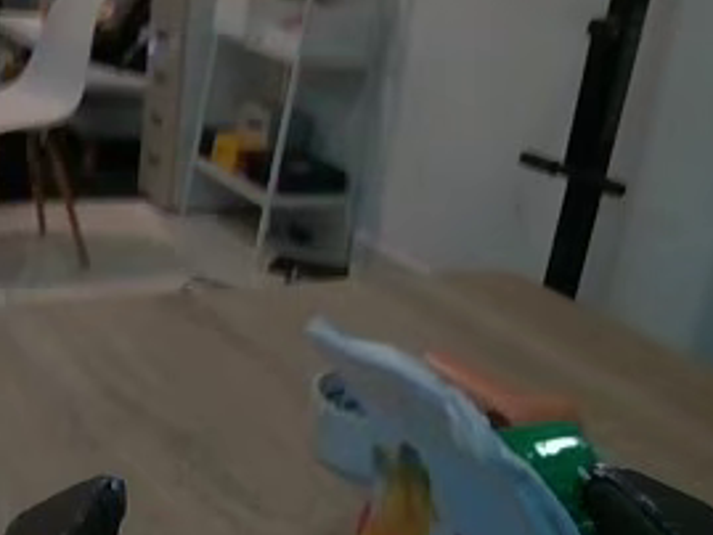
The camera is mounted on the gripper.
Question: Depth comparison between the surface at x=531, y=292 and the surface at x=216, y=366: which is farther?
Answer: The surface at x=531, y=292.

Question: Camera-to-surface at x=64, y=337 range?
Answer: 70 centimetres.

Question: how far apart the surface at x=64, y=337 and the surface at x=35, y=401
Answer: 10 centimetres.

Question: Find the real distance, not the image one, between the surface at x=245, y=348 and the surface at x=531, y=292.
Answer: 31 centimetres.

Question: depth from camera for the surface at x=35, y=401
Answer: 61 centimetres.

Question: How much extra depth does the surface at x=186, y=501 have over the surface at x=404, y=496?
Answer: 42 centimetres.

